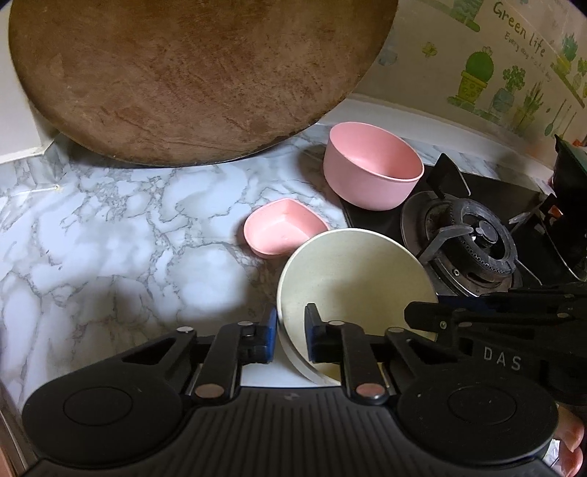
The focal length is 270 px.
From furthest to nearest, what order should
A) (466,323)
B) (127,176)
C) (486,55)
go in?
(486,55) > (127,176) > (466,323)

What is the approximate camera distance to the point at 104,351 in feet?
0.54

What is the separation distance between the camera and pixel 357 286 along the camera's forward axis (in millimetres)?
213

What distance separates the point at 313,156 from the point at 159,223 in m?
0.21

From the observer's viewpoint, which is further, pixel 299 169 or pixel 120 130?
pixel 299 169

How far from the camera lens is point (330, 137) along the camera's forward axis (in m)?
0.27

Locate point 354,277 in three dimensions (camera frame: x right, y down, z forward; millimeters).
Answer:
(51, 26, 212)

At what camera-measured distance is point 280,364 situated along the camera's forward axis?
0.615 feet

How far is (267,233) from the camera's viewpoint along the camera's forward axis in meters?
0.25

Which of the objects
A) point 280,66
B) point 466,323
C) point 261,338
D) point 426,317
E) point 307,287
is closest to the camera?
point 261,338

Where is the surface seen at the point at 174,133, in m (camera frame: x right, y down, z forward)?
(-0.124, -0.118, 0.258)

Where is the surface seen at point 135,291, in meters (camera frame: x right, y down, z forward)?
(-0.129, 0.039, 0.200)

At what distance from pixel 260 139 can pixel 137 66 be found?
0.530ft

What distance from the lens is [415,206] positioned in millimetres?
315

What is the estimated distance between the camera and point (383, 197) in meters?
0.26

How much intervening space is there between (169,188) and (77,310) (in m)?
0.16

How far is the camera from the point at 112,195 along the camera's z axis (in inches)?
10.07

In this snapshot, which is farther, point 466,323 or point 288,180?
point 288,180

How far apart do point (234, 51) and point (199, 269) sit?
20.0cm

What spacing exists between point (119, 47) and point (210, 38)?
8.4 cm

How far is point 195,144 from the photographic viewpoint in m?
0.28

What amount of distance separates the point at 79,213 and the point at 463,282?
0.42 m

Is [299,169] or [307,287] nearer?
[307,287]
